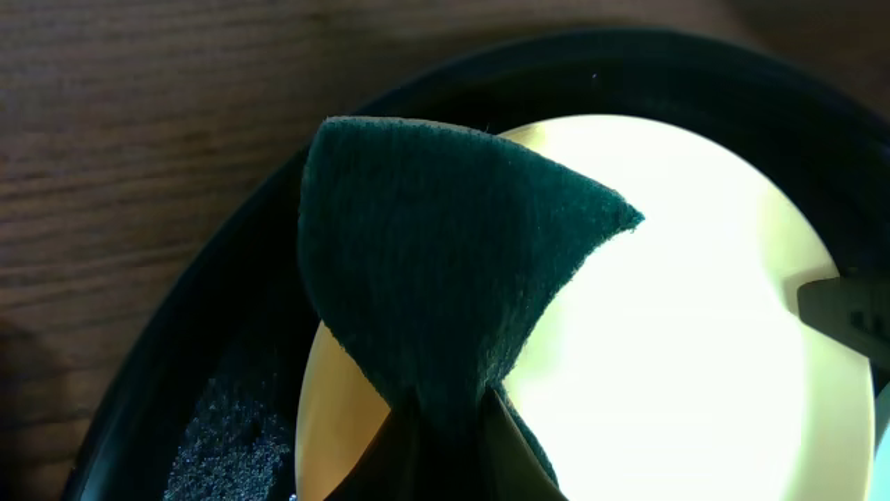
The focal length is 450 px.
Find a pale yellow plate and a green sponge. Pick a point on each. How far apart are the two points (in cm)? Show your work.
Pale yellow plate: pixel (690, 401), depth ≈ 16.0 cm
Green sponge: pixel (452, 224), depth ≈ 9.0 cm
Difference across the image ≈ 10.4 cm
Depth difference = 16.0 - 9.0 = 7.0 cm
Straight-line distance = √(difference across the image² + depth difference²) = √(10.4² + 7.0²) = 12.5 cm
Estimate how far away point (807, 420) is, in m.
0.164
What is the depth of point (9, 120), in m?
0.128
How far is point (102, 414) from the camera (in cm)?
11.1
